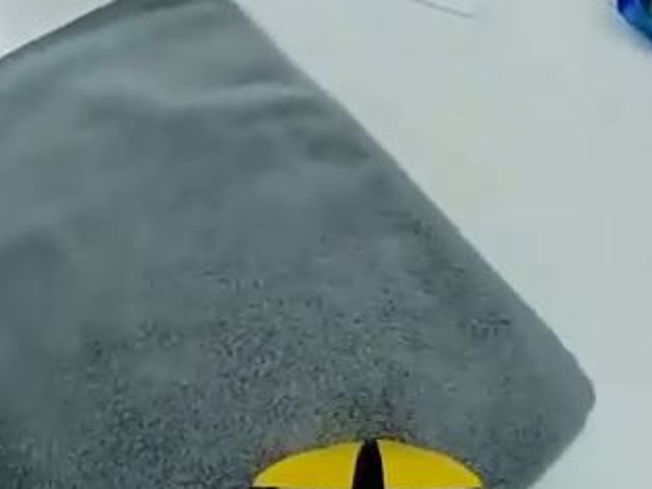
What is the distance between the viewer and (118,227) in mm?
152

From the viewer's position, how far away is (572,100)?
0.22 m

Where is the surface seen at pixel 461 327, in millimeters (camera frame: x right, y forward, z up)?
(42, 131, -26)

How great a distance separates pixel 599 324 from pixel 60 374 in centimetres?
19.4

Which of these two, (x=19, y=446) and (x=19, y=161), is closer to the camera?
(x=19, y=446)

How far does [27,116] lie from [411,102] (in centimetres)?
21.3

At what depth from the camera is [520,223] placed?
16.8 cm

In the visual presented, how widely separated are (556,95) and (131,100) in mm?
237

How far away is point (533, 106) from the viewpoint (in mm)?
215

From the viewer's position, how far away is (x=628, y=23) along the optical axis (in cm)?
31.4

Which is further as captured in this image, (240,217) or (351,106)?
(351,106)

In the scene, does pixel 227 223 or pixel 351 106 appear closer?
pixel 227 223

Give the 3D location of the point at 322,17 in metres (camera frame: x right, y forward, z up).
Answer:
(-0.004, 0.260, 0.150)

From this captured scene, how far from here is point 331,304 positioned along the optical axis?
0.446 feet

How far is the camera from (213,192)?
0.16m

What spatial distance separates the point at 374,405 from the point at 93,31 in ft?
0.98

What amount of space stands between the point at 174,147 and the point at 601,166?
0.21 meters

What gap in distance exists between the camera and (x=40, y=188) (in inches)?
6.54

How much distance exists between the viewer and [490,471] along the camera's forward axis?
0.11 metres

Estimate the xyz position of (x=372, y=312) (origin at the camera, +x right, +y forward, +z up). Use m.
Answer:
(0.014, 0.134, -0.021)

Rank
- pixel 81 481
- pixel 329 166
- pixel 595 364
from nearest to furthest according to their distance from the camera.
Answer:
pixel 81 481 < pixel 595 364 < pixel 329 166

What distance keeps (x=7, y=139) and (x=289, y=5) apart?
0.20 m

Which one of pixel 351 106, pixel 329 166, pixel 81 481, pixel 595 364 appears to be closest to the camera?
pixel 81 481
